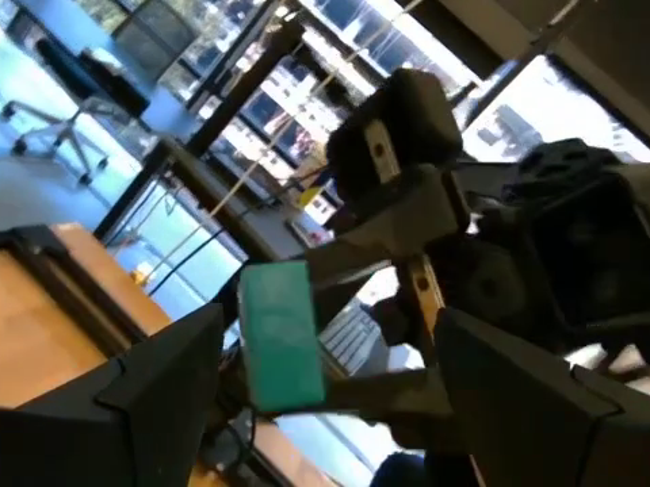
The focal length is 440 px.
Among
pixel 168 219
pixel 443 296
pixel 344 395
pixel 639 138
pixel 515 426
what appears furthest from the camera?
pixel 639 138

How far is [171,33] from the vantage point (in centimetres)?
267.5

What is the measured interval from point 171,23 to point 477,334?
3117 millimetres

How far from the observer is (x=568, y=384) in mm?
70

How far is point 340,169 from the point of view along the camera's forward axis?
0.21 metres

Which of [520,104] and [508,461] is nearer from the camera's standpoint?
[508,461]

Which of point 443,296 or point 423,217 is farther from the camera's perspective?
point 443,296

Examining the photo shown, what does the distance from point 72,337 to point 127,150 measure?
9.563ft

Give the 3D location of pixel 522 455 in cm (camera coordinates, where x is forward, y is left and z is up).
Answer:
(7.6, -3.3, -3.6)

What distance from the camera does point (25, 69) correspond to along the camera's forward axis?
121.22 inches

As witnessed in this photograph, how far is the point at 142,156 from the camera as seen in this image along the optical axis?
3.14m

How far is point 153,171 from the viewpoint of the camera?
211.8 centimetres

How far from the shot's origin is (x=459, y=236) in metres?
0.17

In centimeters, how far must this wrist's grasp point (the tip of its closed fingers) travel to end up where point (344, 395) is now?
3.2

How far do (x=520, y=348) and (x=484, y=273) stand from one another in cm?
9.2

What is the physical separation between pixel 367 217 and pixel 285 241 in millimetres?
873

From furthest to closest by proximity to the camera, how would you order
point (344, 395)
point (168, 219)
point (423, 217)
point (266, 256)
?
point (168, 219) > point (266, 256) > point (423, 217) > point (344, 395)

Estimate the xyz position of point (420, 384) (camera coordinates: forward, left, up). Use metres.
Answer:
(0.140, -0.030, -0.044)

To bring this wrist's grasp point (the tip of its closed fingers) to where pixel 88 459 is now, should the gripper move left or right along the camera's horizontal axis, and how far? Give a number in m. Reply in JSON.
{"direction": "left", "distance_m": 0.027}

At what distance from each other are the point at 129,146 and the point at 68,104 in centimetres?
59.8

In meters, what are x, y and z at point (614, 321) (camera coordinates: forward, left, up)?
(0.148, -0.093, -0.025)

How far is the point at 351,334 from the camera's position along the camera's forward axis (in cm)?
103.3

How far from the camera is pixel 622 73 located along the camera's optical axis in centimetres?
309.7

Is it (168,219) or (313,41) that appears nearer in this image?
(313,41)

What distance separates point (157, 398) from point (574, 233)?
0.483 ft

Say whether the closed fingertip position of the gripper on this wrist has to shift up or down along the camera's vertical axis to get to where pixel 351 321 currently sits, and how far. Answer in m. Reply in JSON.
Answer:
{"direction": "down", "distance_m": 0.176}

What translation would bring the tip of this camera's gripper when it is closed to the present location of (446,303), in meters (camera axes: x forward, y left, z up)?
(0.069, -0.047, -0.004)
